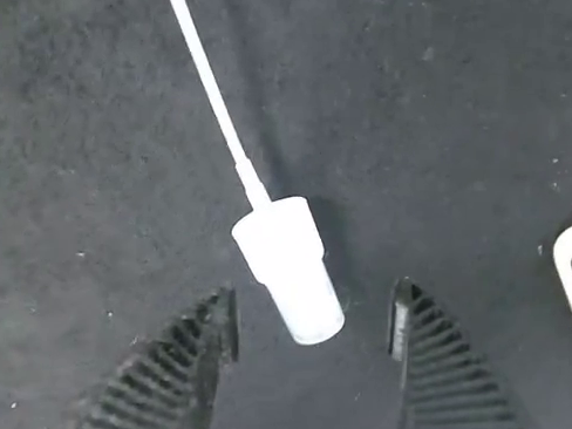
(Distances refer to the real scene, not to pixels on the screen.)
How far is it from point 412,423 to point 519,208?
10.4 cm

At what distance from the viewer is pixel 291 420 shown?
0.184 meters

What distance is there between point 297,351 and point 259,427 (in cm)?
3.2

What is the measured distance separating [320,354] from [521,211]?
0.259ft

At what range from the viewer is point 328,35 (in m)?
0.152

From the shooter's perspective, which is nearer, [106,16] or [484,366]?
[484,366]

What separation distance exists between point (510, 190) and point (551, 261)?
0.094 feet

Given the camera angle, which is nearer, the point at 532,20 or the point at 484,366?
the point at 484,366

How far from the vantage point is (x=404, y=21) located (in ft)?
0.502

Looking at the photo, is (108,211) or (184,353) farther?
(108,211)

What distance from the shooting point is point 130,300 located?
0.556ft

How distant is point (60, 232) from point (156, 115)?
0.047 meters

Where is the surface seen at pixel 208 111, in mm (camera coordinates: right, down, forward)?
(-23, -30, 156)

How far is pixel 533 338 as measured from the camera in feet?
0.591

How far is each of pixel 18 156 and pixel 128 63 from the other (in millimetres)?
43

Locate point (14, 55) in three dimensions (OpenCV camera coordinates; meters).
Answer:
(-0.075, -0.044, 0.149)

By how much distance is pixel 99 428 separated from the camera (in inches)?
3.36

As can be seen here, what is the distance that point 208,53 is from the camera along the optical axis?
152 mm

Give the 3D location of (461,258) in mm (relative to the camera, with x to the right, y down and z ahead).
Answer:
(56, 14, 172)

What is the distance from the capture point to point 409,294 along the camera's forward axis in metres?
0.122

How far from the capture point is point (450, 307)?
0.578 ft
